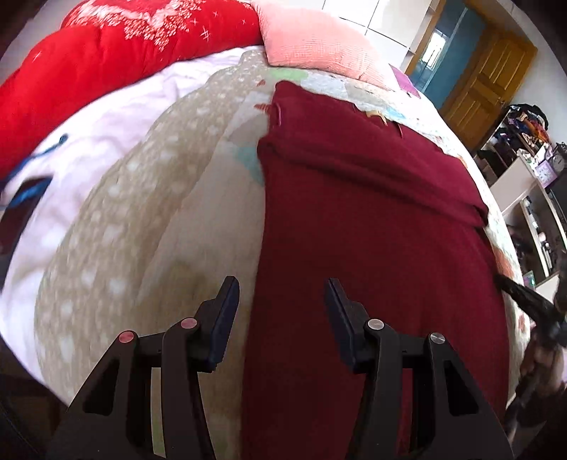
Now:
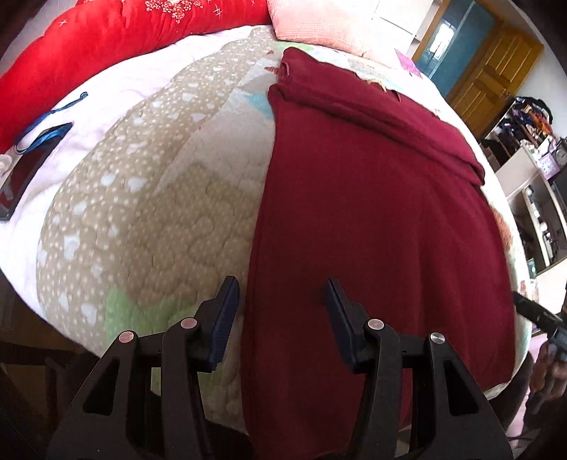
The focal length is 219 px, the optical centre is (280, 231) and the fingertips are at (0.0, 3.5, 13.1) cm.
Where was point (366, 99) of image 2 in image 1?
[366, 145]
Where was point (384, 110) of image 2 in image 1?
[386, 159]
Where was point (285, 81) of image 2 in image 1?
[276, 134]
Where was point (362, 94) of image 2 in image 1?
[361, 137]
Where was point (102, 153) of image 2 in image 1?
[79, 235]
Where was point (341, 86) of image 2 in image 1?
[338, 129]
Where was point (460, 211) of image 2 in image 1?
[462, 262]
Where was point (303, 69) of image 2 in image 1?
[296, 111]
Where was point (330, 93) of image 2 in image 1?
[326, 144]
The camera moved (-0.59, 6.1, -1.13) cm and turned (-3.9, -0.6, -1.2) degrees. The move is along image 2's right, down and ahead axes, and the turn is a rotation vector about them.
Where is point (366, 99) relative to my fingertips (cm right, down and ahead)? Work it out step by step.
Match in image 1: (366, 145)
Lens distortion: too large to triangulate
Depth by eye ≈ 23.2 cm
Right of the camera ≈ 11.3 cm
Down from the camera ≈ -17.3 cm
From the fingertips = (right, down, depth) − fingertips = (11.3, -17.3, 23.2) − (0.0, 3.5, 13.1) = (11.3, -20.8, 10.1) cm
Between the fingers? no
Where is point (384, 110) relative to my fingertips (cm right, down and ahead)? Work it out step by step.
Match in image 1: (386, 159)
Lens distortion: too large to triangulate
Depth by eye ≈ 22.9 cm
Right of the camera ≈ 13.5 cm
Down from the camera ≈ -15.8 cm
From the fingertips = (right, down, depth) − fingertips = (13.5, -15.8, 22.9) − (0.0, 3.5, 13.1) = (13.5, -19.3, 9.8) cm
Between the fingers? no
